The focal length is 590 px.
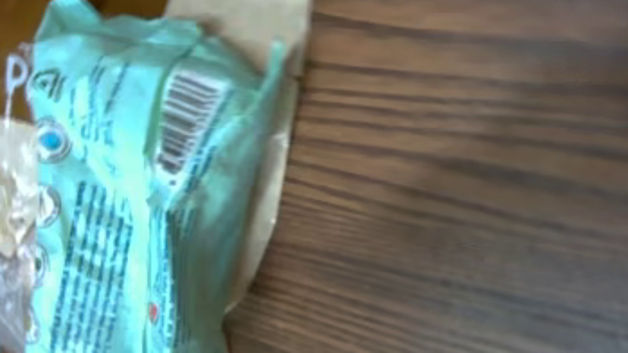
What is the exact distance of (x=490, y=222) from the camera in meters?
0.149

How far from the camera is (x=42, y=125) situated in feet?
0.578

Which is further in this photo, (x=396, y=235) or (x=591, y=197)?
(x=396, y=235)

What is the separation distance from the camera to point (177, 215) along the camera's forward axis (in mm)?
161

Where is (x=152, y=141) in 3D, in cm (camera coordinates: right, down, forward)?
(-4.4, -0.9, 15.7)

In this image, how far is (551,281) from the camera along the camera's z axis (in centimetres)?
14.5

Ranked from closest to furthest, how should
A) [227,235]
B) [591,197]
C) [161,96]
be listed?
[591,197]
[161,96]
[227,235]

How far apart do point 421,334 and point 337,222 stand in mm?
41

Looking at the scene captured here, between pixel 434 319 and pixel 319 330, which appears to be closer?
pixel 434 319

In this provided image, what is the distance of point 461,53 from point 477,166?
0.092 ft

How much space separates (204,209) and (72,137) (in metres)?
0.045

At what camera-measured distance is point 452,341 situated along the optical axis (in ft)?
0.540

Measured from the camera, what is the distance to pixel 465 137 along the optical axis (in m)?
0.146

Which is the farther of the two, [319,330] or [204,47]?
[319,330]

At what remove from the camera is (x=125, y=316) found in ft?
0.597

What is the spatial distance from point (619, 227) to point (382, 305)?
0.228ft

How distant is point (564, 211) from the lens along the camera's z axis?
0.139m

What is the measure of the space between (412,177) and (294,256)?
51mm

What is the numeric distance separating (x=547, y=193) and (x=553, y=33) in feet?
0.120

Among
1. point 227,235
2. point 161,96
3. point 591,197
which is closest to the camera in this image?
point 591,197

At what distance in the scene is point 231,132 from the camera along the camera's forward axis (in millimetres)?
158

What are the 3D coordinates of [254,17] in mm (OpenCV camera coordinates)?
(-17, -44, 167)

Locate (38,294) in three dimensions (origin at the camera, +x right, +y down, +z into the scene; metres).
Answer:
(-0.093, 0.040, 0.192)
